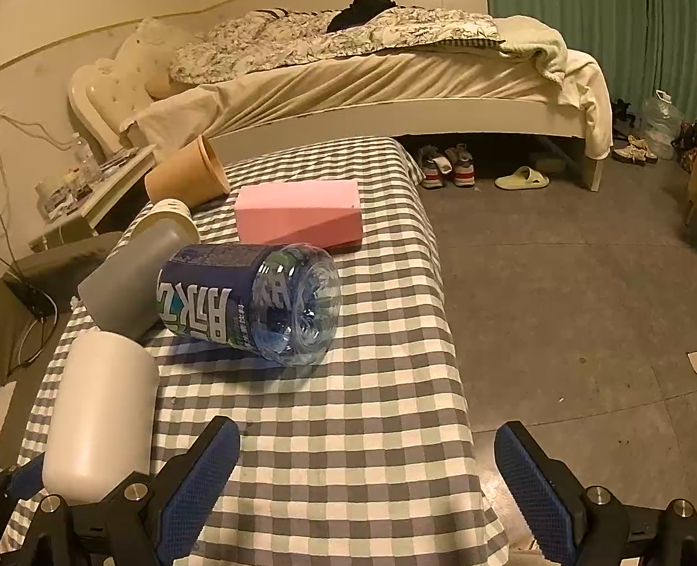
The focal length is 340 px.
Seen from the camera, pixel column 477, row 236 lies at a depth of 1074 millimeters.
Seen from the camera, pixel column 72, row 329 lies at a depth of 292 millimeters.
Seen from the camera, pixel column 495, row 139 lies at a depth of 1405 millimeters.
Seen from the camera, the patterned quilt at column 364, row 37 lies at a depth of 994 millimeters.
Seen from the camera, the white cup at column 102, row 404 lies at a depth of 147 millimeters.
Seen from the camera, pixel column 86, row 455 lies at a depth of 123 millimeters.
